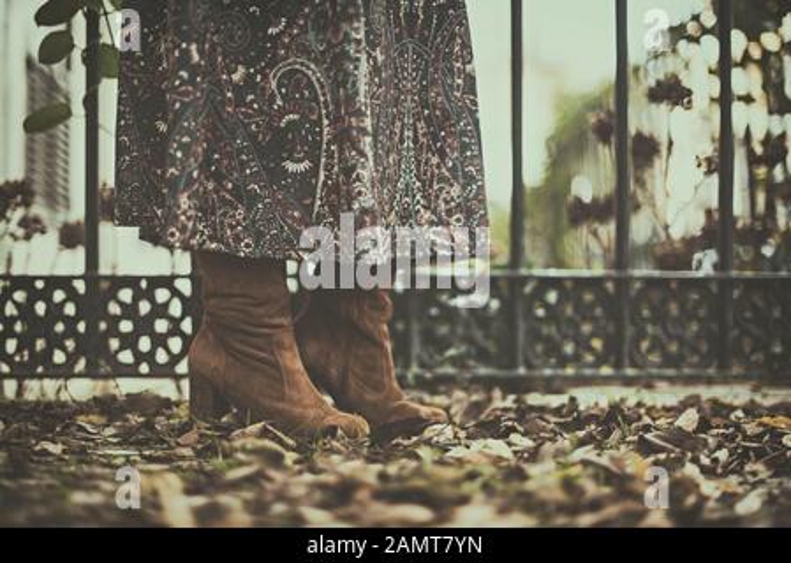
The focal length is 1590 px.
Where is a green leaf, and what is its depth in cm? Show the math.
Location: (48, 118)
Edge pixels: (25, 127), (71, 108)
Apparent size = √((71 − 25)² + (127 − 108)²) = 50 px
Real size ≈ 8.0 cm
Distance = focal length × real size / apparent size = 1590 × 8.0 / 50 = 254.4 cm
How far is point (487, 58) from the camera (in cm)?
292.9
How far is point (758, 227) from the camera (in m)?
3.10
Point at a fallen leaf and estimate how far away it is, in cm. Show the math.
Location: (265, 433)
Edge pixels: (235, 431), (295, 442)
Apparent size = √((295 − 235)² + (442 − 431)²) = 61 px
Real size ≈ 8.0 cm
Distance = focal length × real size / apparent size = 1590 × 8.0 / 61 = 208.5 cm
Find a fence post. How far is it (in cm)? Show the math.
Location: (92, 185)
Edge pixels: (88, 9), (92, 372)
Apparent size = √((92 − 88)² + (372 − 9)²) = 363 px
Real size ≈ 61.2 cm
Distance = focal length × real size / apparent size = 1590 × 61.2 / 363 = 268.1 cm
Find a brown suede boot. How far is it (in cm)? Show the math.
Location: (256, 352)
Edge pixels: (201, 254), (300, 435)
Apparent size = √((300 − 201)² + (435 − 254)²) = 206 px
Real size ≈ 27.8 cm
Distance = focal length × real size / apparent size = 1590 × 27.8 / 206 = 214.6 cm
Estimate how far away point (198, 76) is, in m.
2.10
